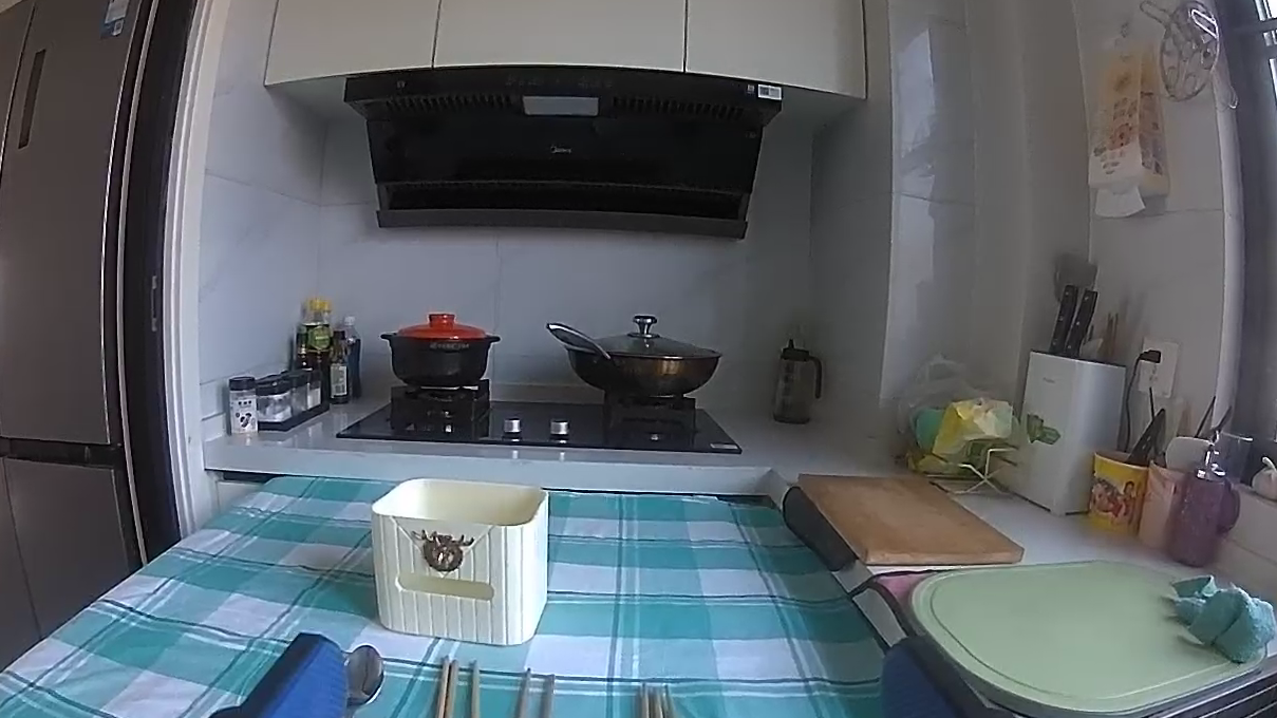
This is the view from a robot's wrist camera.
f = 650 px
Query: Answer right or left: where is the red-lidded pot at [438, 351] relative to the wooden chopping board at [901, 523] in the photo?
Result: left
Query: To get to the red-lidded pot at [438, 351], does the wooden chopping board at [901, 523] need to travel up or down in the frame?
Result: up
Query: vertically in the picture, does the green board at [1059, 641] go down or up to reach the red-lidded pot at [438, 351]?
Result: up
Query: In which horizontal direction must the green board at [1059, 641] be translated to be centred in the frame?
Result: left
